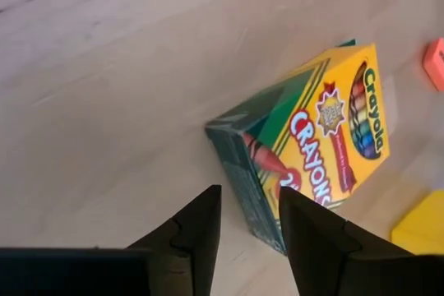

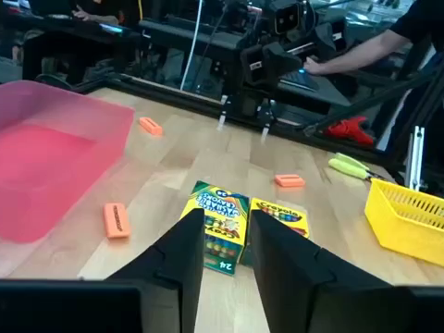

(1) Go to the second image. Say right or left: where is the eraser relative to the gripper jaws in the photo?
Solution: left
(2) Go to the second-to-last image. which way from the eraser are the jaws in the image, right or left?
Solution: left
